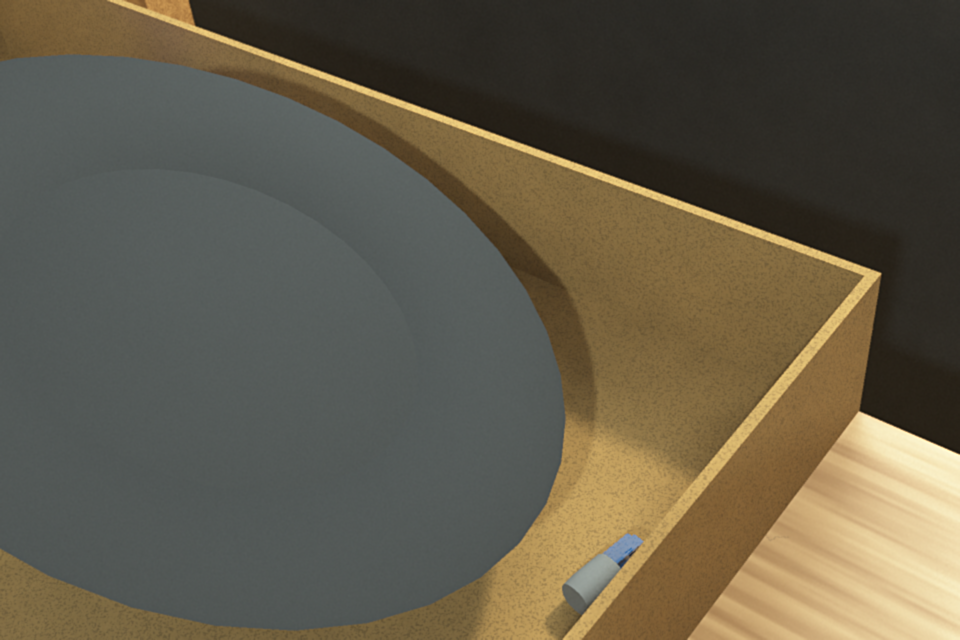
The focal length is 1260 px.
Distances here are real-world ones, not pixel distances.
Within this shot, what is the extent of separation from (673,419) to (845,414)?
7.0cm

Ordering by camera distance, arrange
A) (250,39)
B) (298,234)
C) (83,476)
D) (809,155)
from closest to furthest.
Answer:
(83,476) < (298,234) < (809,155) < (250,39)

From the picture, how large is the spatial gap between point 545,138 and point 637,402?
1.783 ft

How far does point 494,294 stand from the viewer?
51.4cm

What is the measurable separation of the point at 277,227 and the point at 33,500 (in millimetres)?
174

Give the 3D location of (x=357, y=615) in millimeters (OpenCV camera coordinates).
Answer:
(-36, 87, 372)

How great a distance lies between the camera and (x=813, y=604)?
460 millimetres

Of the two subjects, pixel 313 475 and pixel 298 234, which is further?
pixel 298 234

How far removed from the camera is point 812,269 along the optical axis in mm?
495

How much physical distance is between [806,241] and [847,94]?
13.2 centimetres

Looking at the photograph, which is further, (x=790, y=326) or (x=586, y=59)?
(x=586, y=59)

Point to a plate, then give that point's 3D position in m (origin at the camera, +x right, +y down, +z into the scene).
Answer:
(251,356), at (-0.080, 0.013, 0.443)

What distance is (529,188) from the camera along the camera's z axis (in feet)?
1.887

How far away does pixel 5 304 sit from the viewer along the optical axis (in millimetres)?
411

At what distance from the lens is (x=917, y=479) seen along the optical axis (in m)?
0.500

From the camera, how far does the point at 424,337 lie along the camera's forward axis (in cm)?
48.8

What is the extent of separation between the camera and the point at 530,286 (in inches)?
23.81

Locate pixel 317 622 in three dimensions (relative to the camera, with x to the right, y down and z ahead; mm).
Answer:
(-47, 88, 365)
